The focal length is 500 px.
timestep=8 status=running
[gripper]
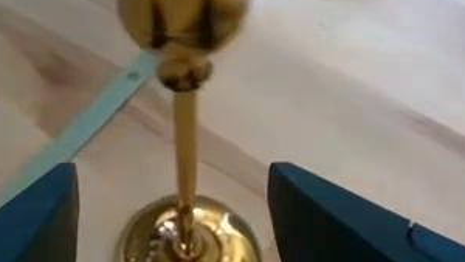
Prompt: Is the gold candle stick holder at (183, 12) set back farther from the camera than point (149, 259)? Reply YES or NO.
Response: NO

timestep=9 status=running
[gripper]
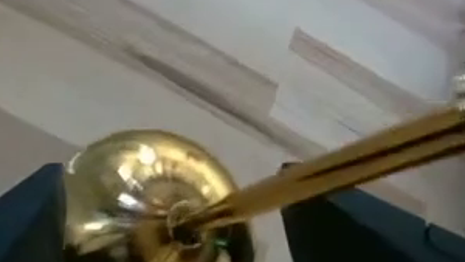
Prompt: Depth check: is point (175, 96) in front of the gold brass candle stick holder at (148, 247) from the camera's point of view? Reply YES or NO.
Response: NO

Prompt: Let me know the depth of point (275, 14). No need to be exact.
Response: about 0.21 m

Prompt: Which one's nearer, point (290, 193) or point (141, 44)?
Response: point (290, 193)

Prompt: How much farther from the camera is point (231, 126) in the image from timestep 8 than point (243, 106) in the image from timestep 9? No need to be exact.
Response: 0.09 m

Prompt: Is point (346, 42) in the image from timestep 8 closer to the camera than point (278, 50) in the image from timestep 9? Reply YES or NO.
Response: NO

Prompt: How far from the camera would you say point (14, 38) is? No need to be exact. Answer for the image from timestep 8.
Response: about 0.30 m

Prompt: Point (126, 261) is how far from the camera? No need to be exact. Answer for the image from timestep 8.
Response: about 0.23 m

